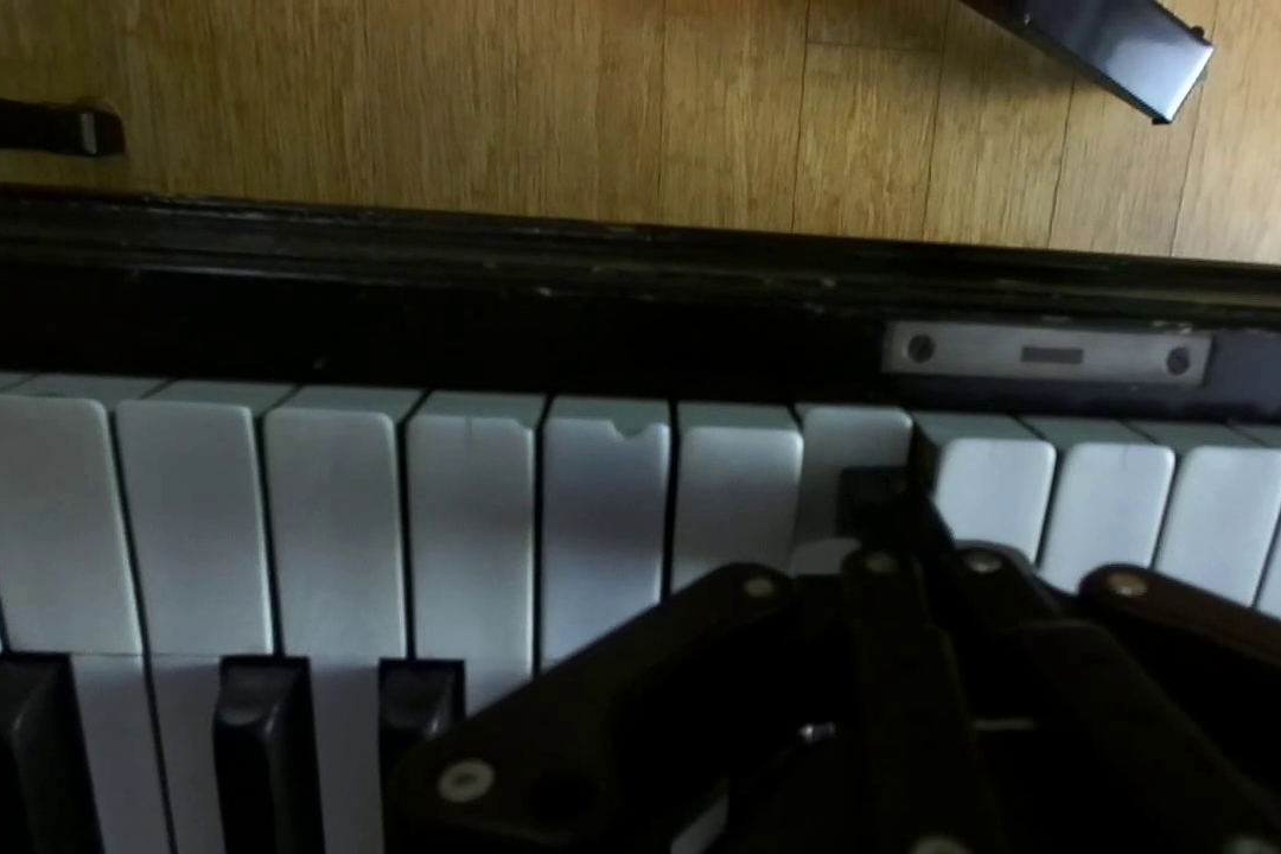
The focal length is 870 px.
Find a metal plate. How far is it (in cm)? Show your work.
Location: (1049, 355)
Edge pixels: (885, 346), (1207, 361)
Span in pixels = sqrt((1207 - 885)^2 + (361 - 346)^2) = 322 px
Physical span: about 6.8 cm
Distance from the camera = focal length * physical span / span in pixels = 870 * 6.8 / 322 = 18.4 cm
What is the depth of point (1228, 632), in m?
0.109
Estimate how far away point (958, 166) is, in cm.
88.8
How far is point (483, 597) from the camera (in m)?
0.160
